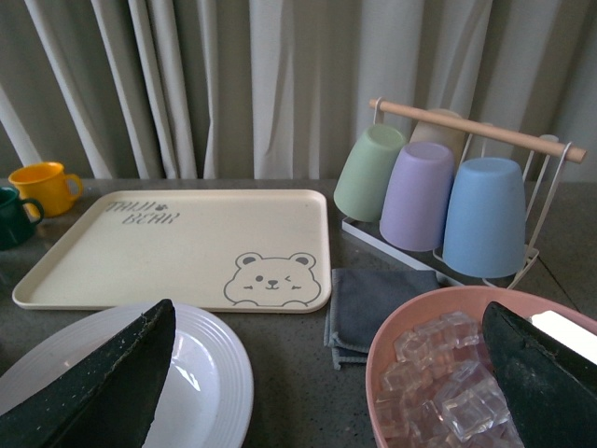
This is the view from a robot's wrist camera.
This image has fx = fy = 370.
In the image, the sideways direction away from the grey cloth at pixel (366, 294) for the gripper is left.
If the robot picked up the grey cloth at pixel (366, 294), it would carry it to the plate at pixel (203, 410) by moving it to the left in the frame.
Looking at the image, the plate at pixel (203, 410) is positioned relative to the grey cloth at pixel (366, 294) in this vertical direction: down.
